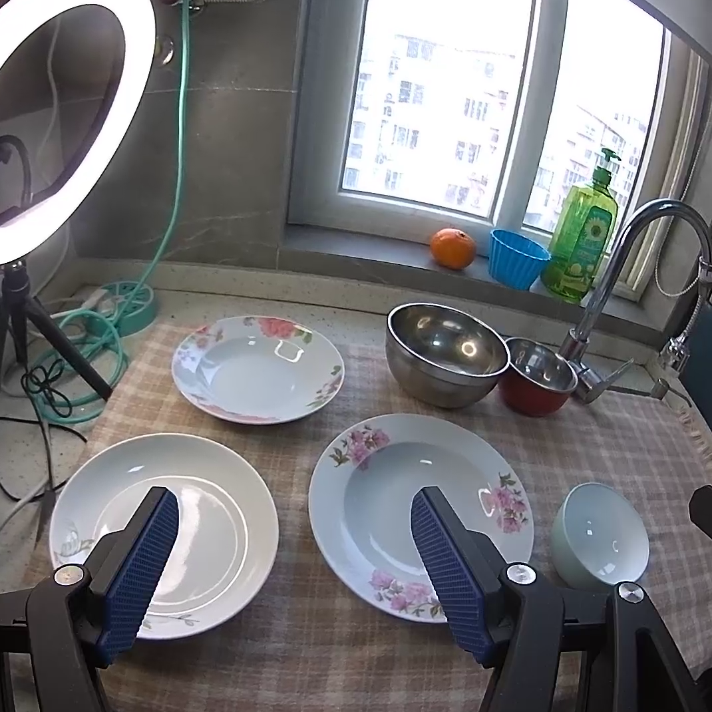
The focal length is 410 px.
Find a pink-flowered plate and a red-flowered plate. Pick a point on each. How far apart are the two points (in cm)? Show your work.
Pink-flowered plate: pixel (390, 496), depth: about 34.9 cm
Red-flowered plate: pixel (257, 369), depth: about 46.4 cm
Gap in the image plane: about 17.3 cm
Depth gap = 46.4 - 34.9 = 11.5 cm
Total distance = sqrt(gap in the image plane^2 + depth gap^2) = sqrt(17.3^2 + 11.5^2) = 20.8 cm
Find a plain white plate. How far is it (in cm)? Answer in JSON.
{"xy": [203, 529], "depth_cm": 31.2}
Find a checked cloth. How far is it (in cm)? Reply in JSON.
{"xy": [303, 662], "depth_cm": 24.4}
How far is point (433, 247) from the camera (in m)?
0.61
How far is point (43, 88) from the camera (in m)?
0.38
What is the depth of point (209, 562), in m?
0.29
